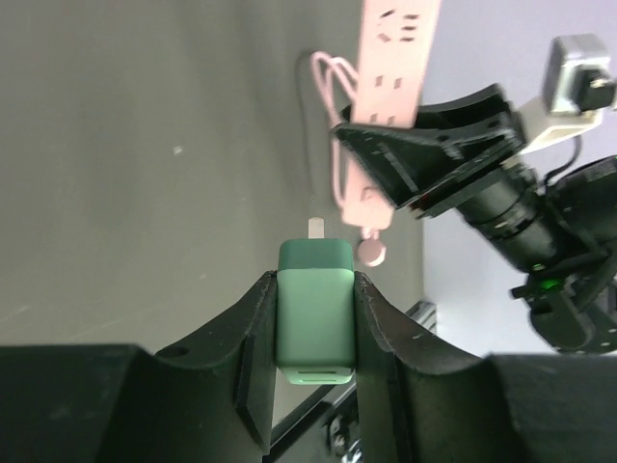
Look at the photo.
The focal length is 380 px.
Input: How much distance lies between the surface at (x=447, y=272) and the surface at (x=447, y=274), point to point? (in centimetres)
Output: 0.4 centimetres
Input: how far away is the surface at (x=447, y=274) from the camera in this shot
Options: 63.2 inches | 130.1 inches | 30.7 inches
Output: 30.7 inches
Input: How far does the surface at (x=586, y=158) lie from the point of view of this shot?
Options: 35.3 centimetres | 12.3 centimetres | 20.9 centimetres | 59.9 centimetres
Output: 59.9 centimetres
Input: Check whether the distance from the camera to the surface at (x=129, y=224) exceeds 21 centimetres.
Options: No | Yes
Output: Yes
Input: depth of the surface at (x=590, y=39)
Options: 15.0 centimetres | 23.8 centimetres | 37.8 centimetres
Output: 23.8 centimetres
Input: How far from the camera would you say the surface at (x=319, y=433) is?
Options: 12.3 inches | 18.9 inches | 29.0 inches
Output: 18.9 inches
